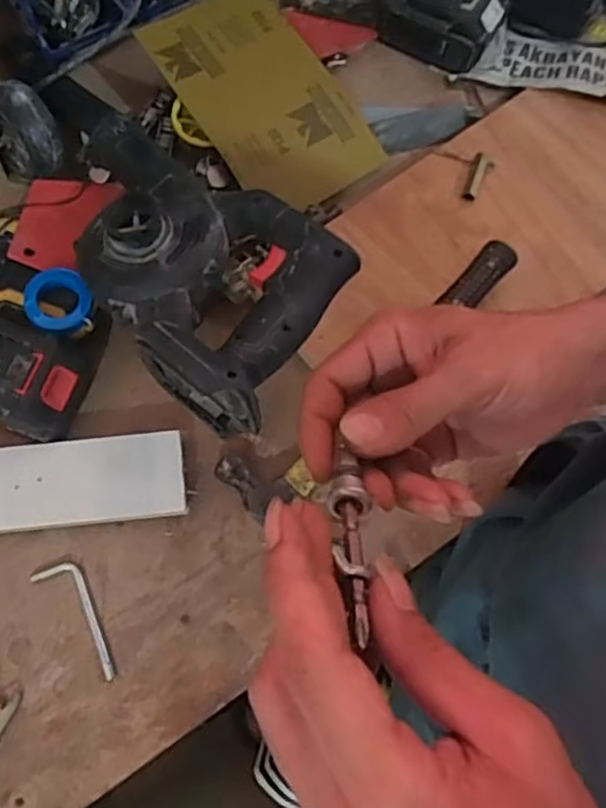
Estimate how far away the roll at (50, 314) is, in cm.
53.2
